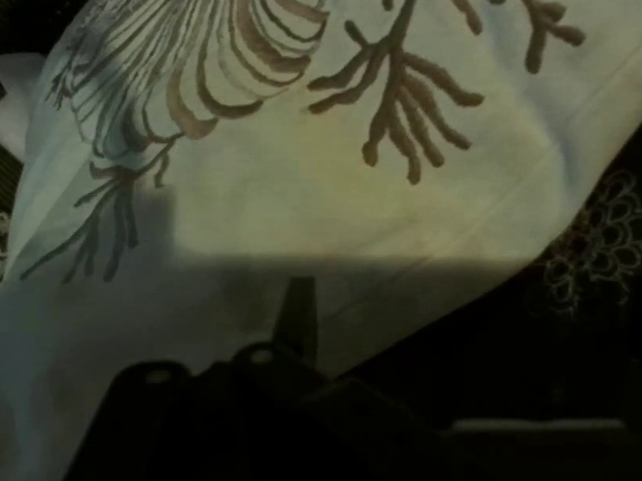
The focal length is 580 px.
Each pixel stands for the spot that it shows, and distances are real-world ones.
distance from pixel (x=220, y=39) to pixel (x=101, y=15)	105 mm
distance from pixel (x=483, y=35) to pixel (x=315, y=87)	57 mm
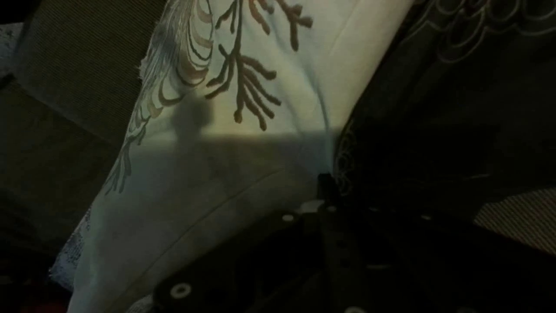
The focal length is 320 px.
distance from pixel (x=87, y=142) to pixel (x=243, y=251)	810 mm
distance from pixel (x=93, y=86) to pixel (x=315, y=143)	695 mm
